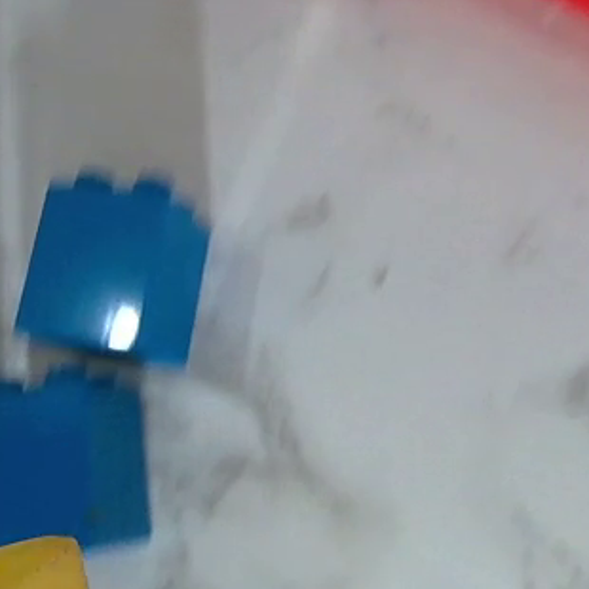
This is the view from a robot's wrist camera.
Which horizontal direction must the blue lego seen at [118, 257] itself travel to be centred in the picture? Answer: Right
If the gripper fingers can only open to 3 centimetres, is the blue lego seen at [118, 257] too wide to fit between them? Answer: Yes
